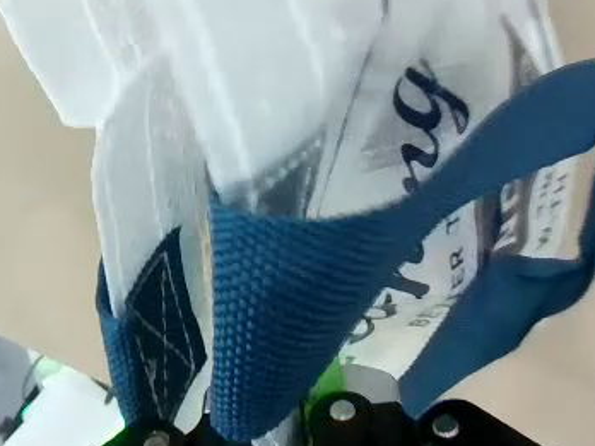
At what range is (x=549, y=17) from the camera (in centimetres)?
29.7

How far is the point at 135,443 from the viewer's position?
0.095 meters

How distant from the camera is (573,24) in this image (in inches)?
11.73

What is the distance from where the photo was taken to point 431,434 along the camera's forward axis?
97 millimetres

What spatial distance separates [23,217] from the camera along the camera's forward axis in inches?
20.86

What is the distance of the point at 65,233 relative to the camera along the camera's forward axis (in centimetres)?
51.8

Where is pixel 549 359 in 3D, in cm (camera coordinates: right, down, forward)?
(18.0, 9.7, 40.8)

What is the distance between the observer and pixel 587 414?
42.0 centimetres

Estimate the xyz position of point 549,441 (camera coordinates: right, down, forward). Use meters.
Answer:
(0.203, 0.174, 0.446)

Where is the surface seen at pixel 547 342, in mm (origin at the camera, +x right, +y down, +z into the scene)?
(175, 84, 403)

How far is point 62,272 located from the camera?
21.57 inches

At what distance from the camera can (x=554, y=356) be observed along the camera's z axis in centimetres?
40.6
